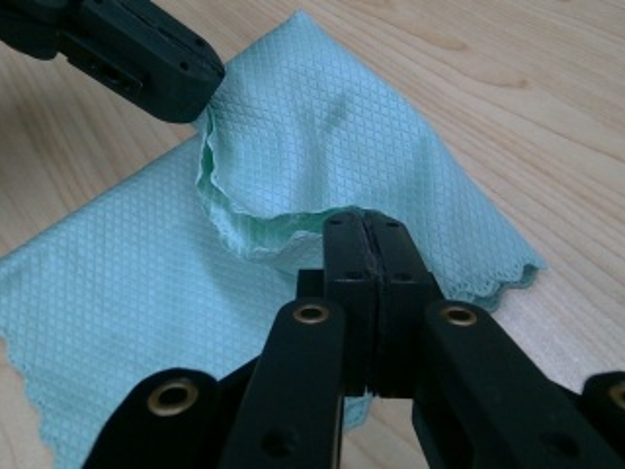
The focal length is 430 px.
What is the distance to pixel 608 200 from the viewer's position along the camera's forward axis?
0.146m

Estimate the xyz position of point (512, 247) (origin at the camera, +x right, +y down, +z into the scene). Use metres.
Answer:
(0.059, 0.004, 0.124)

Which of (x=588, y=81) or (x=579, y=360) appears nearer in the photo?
(x=579, y=360)

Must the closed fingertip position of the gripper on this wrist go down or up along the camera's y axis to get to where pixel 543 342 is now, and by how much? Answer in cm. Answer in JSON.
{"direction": "down", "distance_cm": 2.7}

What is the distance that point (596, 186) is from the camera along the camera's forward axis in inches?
5.87

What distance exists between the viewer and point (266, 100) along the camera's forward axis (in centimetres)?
14.5

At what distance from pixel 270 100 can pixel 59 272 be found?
0.098 m

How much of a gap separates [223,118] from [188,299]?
6.4 cm

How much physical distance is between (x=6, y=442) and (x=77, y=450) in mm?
25

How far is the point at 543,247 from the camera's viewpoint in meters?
0.141

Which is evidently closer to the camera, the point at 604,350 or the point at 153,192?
the point at 604,350

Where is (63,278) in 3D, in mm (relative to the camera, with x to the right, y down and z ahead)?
(-90, 16, 156)

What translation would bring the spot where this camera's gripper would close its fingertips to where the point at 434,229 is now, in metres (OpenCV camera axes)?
(0.023, -0.008, 0.010)

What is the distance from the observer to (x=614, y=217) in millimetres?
143

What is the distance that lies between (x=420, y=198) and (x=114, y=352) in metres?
0.113

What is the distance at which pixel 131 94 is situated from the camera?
0.132m

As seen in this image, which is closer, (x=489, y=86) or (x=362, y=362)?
(x=362, y=362)

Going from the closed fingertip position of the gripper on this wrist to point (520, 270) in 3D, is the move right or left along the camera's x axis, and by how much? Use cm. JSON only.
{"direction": "right", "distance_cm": 5.2}

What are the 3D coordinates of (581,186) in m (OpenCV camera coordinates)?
(0.097, -0.017, 0.150)

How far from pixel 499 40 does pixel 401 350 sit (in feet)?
0.566

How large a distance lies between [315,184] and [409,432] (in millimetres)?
80

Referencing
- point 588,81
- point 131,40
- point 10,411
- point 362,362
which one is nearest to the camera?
point 362,362

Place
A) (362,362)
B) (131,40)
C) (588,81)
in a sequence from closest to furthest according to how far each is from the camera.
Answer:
(362,362), (131,40), (588,81)

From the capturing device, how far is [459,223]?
0.398 ft

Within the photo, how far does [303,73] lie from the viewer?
0.152 meters

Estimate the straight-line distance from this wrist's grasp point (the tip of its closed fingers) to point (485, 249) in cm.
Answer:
3.7

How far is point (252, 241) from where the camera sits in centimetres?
12.3
